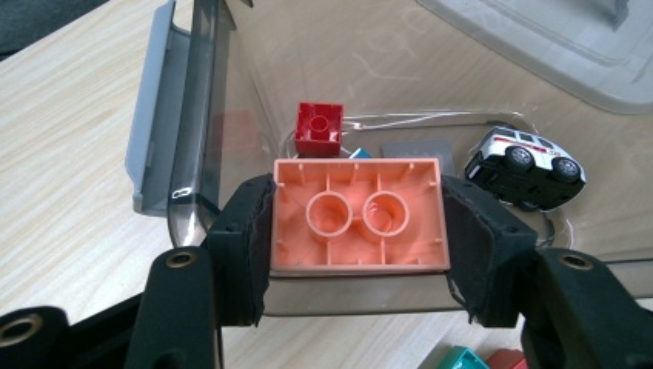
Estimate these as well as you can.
[INFO] the red brick at (x=319, y=129) distance from the surface at (x=501, y=248): 17.0 cm
[INFO] the little white toy car at (x=529, y=165) distance from the orange brick at (x=358, y=214): 15.1 cm
[INFO] the surface at (x=191, y=46) distance from the surface at (x=493, y=265): 12.8 cm
[INFO] the surface at (x=71, y=300) distance from the surface at (x=190, y=251): 20.6 cm
